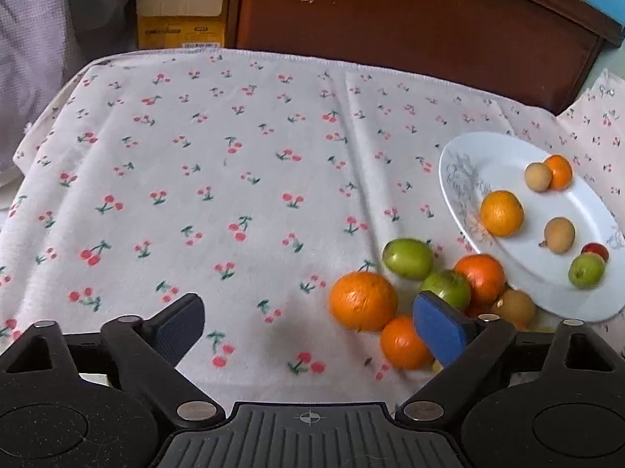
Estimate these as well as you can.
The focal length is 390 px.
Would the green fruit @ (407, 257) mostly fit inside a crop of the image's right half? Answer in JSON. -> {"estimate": "yes"}
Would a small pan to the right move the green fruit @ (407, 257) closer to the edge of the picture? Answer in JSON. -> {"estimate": "no"}
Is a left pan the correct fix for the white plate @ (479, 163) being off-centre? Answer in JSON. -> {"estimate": "no"}
